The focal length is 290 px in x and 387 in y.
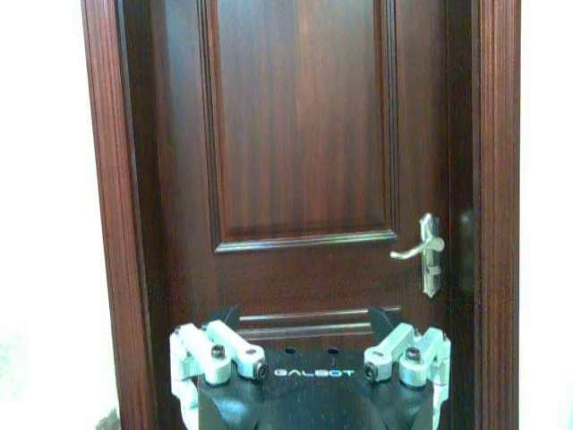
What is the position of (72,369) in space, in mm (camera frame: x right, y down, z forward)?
(-467, 243, 612)

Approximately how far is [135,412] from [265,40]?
0.672 m

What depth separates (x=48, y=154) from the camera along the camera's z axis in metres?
0.611

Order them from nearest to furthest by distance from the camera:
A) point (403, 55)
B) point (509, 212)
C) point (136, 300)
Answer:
point (509, 212)
point (136, 300)
point (403, 55)

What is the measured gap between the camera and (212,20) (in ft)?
2.199

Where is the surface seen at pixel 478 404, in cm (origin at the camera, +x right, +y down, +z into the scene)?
(37.5, 28.3, 58.4)

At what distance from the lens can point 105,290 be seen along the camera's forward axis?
61.6 cm

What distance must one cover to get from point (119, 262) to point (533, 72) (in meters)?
0.863

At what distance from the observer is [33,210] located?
2.024 ft

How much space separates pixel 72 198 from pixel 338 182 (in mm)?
580

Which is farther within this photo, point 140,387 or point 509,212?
point 140,387

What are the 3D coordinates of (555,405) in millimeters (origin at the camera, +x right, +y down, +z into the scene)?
(525, 282, 582)

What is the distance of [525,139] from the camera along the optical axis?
564mm

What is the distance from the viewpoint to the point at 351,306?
688 millimetres

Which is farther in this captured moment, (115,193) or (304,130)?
(304,130)

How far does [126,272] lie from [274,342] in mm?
343

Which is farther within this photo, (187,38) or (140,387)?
(187,38)

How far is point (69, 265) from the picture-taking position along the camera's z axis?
618 millimetres

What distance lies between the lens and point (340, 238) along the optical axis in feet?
2.237

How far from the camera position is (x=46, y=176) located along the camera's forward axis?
0.613 meters

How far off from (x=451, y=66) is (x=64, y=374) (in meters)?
0.965

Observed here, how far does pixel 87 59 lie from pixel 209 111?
0.807 ft

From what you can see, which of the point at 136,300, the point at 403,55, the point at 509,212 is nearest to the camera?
the point at 509,212
